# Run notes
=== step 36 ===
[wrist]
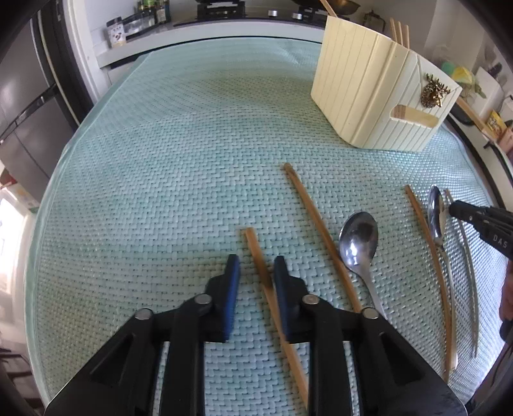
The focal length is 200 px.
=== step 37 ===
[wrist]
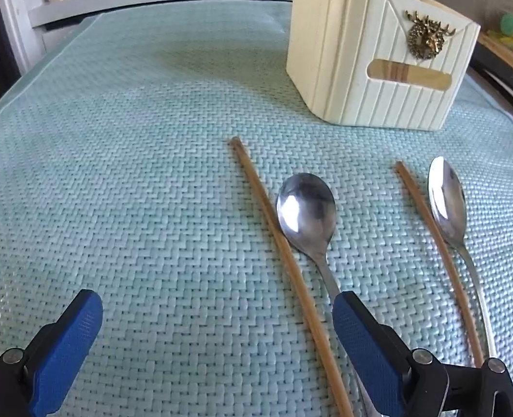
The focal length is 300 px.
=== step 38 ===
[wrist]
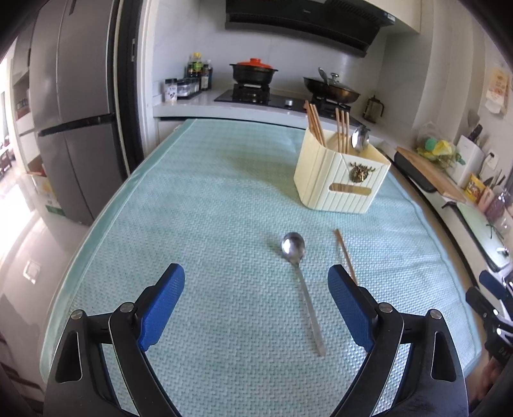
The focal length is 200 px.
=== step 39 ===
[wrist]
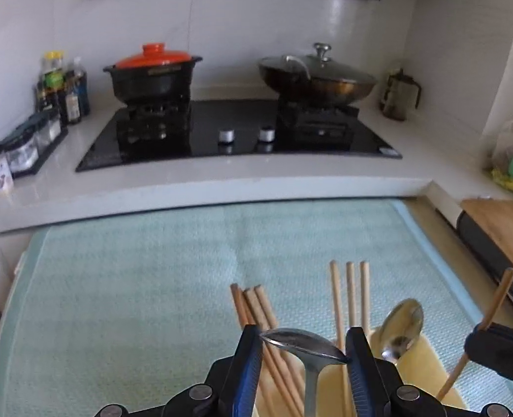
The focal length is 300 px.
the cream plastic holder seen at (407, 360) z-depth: 8.5 in
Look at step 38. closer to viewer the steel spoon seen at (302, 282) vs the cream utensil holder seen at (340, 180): the steel spoon
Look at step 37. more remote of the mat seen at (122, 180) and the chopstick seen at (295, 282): the mat
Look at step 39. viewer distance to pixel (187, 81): 27.4 in
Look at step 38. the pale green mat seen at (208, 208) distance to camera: 13.2 in
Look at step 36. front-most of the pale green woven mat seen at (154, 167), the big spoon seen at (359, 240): the big spoon
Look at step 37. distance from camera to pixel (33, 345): 2.5 in
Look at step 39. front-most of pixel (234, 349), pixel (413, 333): pixel (413, 333)
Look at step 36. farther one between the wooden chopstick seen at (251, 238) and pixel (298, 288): the wooden chopstick seen at (251, 238)
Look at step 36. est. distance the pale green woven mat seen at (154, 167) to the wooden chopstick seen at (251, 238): 4.4 in
